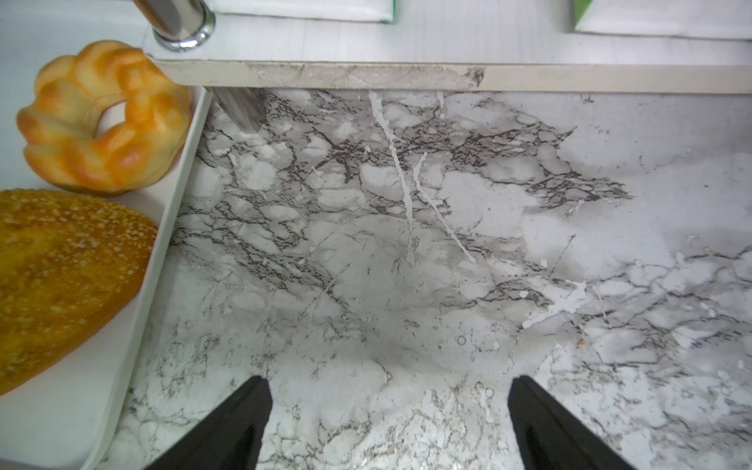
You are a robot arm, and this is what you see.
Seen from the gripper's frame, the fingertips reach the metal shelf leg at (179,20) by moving 9 cm left, 12 cm up and 9 cm forward.
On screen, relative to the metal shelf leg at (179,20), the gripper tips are lower.
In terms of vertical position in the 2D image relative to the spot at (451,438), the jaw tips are further up.
